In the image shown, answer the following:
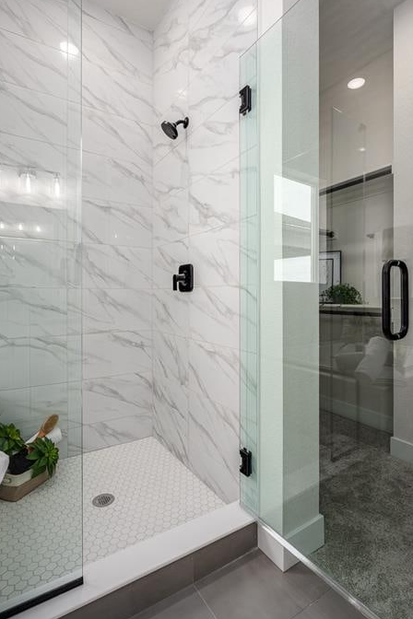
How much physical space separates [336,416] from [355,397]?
113mm

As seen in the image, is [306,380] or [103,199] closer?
[306,380]

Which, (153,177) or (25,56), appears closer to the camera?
(25,56)

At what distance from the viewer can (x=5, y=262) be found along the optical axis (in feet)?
3.92

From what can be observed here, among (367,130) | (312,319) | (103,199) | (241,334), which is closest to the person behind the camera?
(367,130)

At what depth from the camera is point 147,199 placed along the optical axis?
8.06 ft

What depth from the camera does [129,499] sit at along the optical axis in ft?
5.80

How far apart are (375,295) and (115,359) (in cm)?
180

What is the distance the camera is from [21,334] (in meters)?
1.19

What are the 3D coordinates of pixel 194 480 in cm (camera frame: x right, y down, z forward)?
(-7, 96, 198)

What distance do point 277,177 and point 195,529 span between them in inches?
57.5

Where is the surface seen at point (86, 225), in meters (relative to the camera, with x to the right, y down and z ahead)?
(-0.79, -0.56, 2.22)

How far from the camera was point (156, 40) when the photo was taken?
2384 mm

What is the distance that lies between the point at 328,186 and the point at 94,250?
1592mm

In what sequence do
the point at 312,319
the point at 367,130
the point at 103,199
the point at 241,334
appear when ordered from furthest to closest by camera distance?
the point at 103,199 → the point at 241,334 → the point at 312,319 → the point at 367,130

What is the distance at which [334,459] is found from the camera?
49.6 inches

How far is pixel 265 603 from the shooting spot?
49.5 inches

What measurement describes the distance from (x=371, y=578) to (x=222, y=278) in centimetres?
125

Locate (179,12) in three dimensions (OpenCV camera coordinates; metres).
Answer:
(-0.17, -1.85, 2.06)

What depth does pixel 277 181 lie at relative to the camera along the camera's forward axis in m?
1.37

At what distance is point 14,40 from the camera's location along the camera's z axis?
1220 mm

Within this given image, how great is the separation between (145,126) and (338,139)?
5.64ft

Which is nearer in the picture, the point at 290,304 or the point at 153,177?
the point at 290,304
